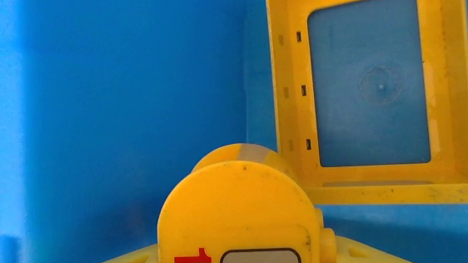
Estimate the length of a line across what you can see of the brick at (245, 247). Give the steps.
Real size ~ 3.6 cm
Endpoints: (158, 247), (319, 247)
Size in pixels = 319 - 158 = 161 px
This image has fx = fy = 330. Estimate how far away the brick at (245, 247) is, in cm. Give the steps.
Distance from the camera = focal length * real size / size in pixels = 330 * 3.6 / 161 = 7.4 cm
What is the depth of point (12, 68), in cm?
7.1
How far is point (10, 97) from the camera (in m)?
0.071
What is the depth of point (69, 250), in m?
0.081
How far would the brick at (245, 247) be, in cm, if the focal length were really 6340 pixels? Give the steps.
Distance from the camera = focal length * real size / size in pixels = 6340 * 3.6 / 161 = 141.8 cm
